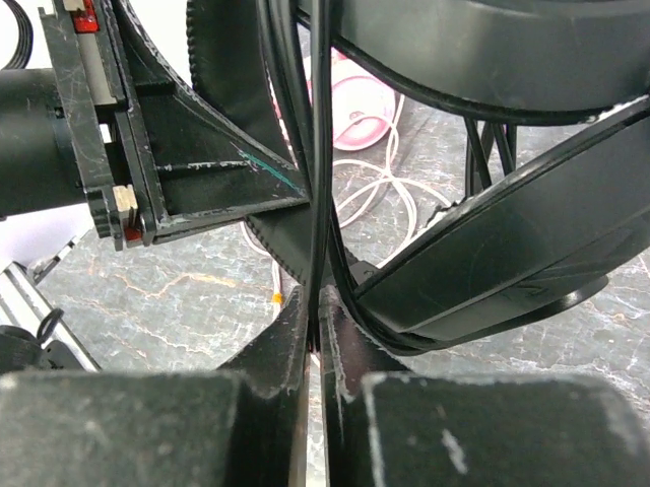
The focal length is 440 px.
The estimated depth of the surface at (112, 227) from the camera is 16.7 cm.
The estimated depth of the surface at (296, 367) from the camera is 8.0 cm.
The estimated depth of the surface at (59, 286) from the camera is 60.1 cm.
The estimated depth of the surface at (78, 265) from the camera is 61.1 cm.
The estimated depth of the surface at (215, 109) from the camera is 19.5 cm.
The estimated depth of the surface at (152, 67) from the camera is 18.4 cm.
